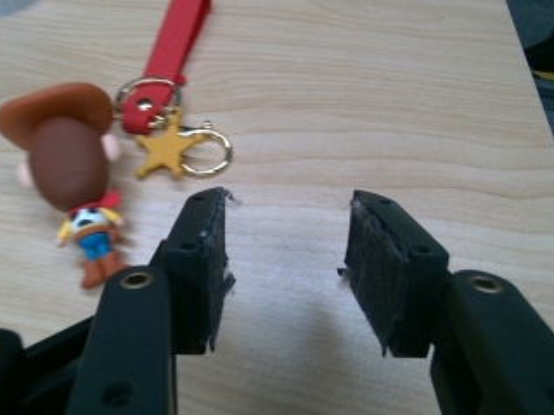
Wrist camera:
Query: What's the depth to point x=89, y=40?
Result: The distance from the camera to point x=89, y=40 is 7.7 in.
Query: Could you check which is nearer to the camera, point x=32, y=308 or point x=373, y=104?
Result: In the depth comparison of point x=32, y=308 and point x=373, y=104, the closer one is point x=32, y=308.
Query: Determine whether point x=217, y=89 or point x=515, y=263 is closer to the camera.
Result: Weighing point x=217, y=89 against point x=515, y=263 for camera distance, the nearer is point x=515, y=263.
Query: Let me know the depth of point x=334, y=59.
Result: Point x=334, y=59 is at a depth of 7.7 in.
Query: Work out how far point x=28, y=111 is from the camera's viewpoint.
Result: The estimated depth of point x=28, y=111 from the camera is 4.8 in.
